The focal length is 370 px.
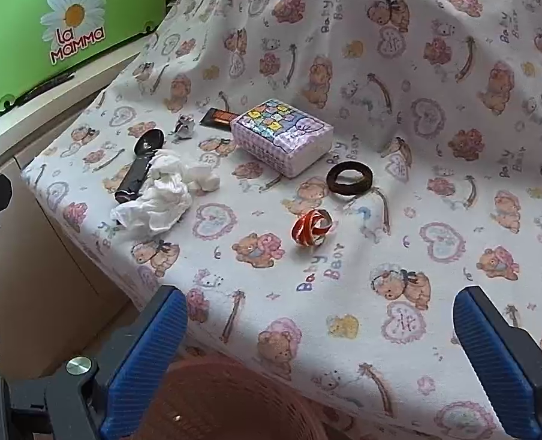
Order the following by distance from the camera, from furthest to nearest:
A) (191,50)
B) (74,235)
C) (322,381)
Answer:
(191,50) → (74,235) → (322,381)

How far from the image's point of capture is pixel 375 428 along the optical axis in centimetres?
33.3

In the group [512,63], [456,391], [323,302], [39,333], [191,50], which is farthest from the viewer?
[39,333]

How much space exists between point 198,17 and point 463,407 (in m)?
0.471

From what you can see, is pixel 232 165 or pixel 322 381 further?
pixel 232 165

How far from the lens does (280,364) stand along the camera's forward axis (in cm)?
19.7

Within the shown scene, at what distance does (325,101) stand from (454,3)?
0.477 feet

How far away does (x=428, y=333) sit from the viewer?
188 millimetres

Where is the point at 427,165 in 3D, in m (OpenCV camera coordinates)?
(0.133, -0.046, 0.292)

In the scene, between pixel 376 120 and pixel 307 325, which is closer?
pixel 307 325

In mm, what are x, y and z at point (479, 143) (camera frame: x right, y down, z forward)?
(182, -65, 281)

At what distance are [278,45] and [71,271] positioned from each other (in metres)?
0.485

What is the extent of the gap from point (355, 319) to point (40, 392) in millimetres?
170

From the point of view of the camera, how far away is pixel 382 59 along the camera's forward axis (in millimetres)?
284

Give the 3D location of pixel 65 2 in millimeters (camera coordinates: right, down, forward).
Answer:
(-307, -295, 399)

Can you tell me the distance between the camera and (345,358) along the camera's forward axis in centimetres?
18.5

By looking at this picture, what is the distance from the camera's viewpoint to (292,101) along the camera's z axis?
0.335m

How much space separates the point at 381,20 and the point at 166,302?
11.06 inches

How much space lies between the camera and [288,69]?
1.084 feet

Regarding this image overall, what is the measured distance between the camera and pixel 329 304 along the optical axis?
0.205m

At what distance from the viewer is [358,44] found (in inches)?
11.06

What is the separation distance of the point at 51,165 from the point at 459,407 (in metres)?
0.405

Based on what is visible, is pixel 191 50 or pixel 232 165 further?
pixel 191 50
